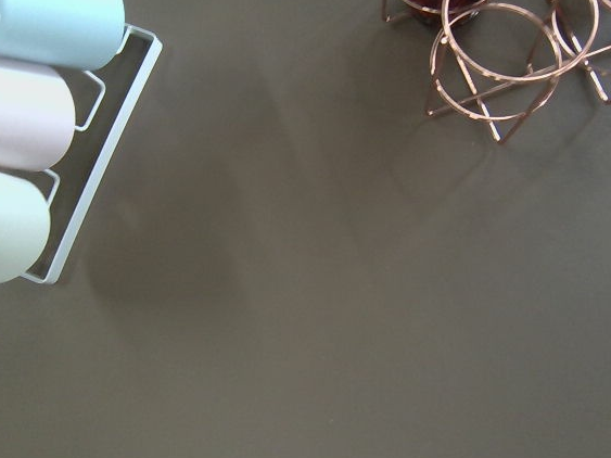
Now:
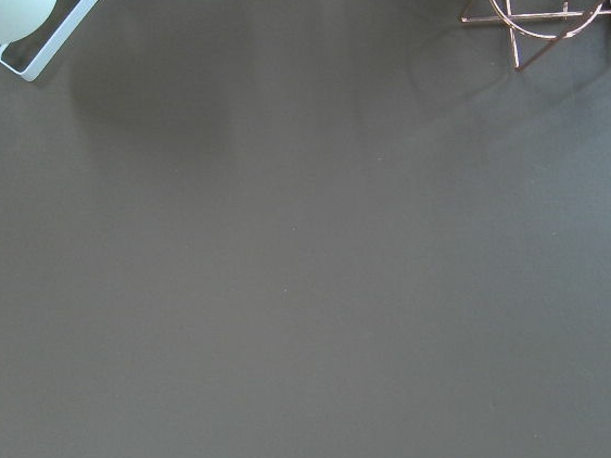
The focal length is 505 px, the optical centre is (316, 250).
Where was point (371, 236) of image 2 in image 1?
[399, 347]
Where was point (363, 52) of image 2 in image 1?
[343, 171]
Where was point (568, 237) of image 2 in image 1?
[607, 295]
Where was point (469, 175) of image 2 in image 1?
[481, 259]
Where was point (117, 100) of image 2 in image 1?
[131, 280]
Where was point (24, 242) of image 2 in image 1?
[76, 435]
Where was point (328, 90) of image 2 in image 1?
[319, 216]
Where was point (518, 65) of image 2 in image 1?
[499, 138]
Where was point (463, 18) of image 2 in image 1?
[430, 111]
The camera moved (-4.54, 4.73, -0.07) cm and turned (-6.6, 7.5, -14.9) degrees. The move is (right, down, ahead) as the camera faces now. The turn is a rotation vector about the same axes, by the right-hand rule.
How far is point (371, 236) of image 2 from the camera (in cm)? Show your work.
Match in image 1: (399, 347)
Lens distortion: small
With the camera's turn undone = (399, 347) rotated by (6.6, -7.5, 14.9) degrees = (313, 297)
Parallax in y = 297 − 236 = 61 px
Pixels from centre = 297 − 250 = 47 px
Depth = (focal length × move down − pixels from centre × move ahead) / parallax = (505 × 4.73 − 47 × (-0.07)) / 61 = (2388.65 − (-3.29)) / 61 = 2391.94 / 61 = 39.2 cm
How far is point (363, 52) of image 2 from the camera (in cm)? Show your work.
Match in image 1: (343, 171)
Lens distortion: small
With the camera's turn undone = (343, 171) rotated by (6.6, -7.5, 14.9) degrees = (305, 112)
Parallax in y = 112 − 52 = 60 px
Pixels from centre = 112 − 250 = -138 px
Depth = (focal length × move down − pixels from centre × move ahead) / parallax = (505 × 4.73 − (-138) × (-0.07)) / 60 = (2388.65 − 9.66) / 60 = 2378.99 / 60 = 39.6 cm
